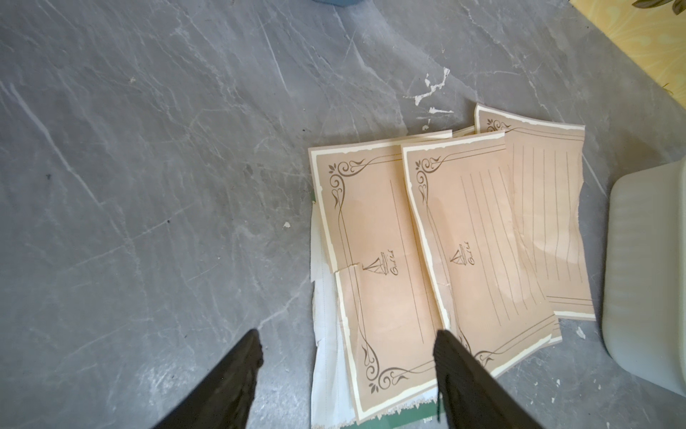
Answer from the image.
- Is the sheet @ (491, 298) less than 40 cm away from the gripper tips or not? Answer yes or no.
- Yes
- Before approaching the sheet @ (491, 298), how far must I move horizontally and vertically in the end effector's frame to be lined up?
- 12.6 cm right, 7.0 cm down
